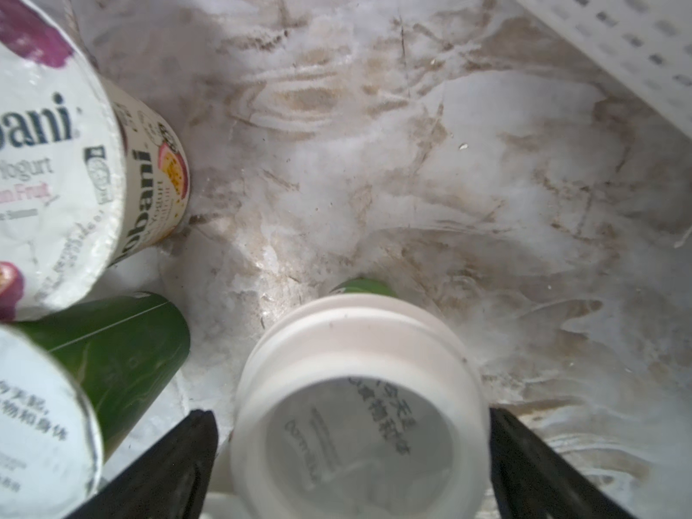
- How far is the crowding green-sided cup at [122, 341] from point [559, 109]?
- Approx. 20.2 cm.
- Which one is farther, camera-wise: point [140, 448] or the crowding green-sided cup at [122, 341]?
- Point [140, 448].
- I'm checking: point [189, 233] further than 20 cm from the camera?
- No.
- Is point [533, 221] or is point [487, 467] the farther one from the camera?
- Point [533, 221].
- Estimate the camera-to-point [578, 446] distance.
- Approx. 15.3 cm.
